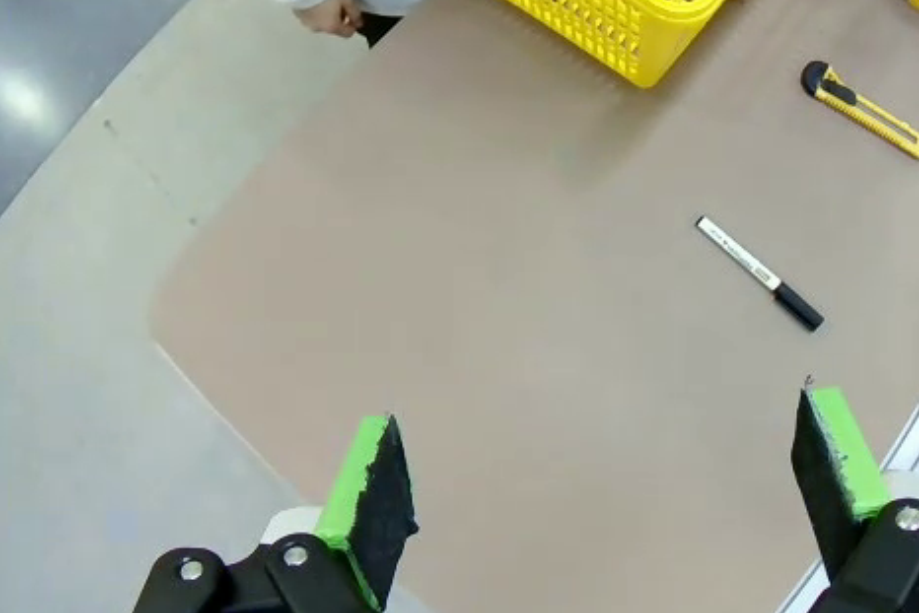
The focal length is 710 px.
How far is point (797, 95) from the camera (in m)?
0.640
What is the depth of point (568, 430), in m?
0.550
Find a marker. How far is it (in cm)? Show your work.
Location: (760, 272)
Edge pixels: (699, 218), (820, 327)
Span in the image = √((820 − 699)² + (327 − 218)²) = 163 px
True span ≈ 13.9 cm
Depth = focal length × true span ÷ span in the image = 710 × 13.9 ÷ 163 = 60.5 cm
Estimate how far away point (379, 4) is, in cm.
88.8
